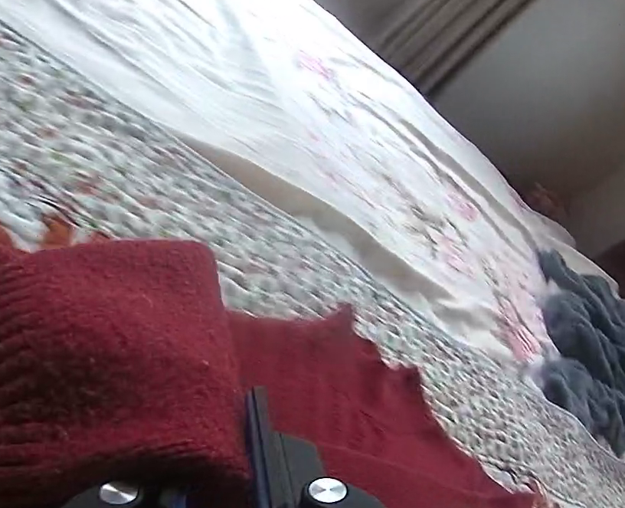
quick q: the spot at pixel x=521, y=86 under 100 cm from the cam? No
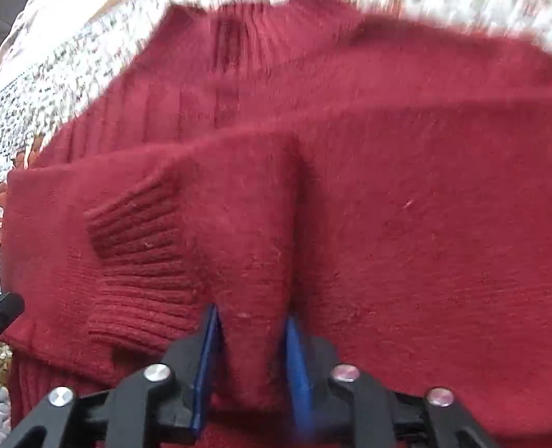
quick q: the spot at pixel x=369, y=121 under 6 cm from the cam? No
